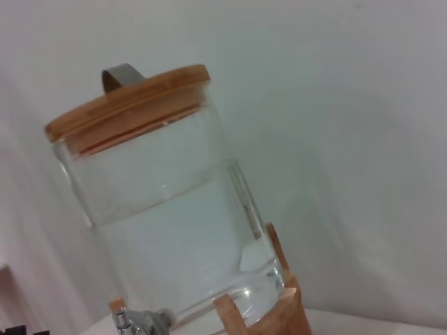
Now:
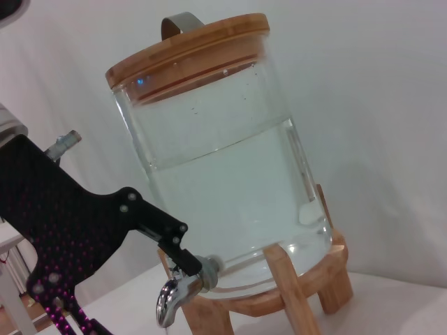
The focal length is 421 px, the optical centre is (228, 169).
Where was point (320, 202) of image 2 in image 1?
[269, 242]
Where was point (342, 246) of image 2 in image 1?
[294, 289]
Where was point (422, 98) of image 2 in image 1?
[362, 138]
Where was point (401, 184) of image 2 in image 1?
[350, 219]
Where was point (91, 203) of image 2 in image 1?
moved
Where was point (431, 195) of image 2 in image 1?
[379, 230]
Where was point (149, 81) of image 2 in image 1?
[89, 135]
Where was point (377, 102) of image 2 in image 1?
[321, 141]
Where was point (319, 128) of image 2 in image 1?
[270, 166]
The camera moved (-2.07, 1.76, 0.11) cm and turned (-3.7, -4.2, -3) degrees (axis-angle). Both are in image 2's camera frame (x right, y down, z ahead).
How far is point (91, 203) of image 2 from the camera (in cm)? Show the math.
In image 1: it moved, so can't triangulate
Depth by eye: about 27.9 cm
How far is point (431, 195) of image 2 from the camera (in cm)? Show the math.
In image 1: (379, 230)
Lens distortion: small
Corrected for the turn = (379, 230) rotated by (3.7, 4.2, 3) degrees = (411, 213)
Parallax in x = 411 - 431 = -20 px
Pixels from centre = 411 - 228 = 183 px
Depth = (focal length * move right - pixels from centre * move ahead) / parallax = (421 * (-2.07) - 183 * 0.11) / (-20) = (-871.47 - 20.13) / (-20) = -891.6 / (-20) = 44.6 cm
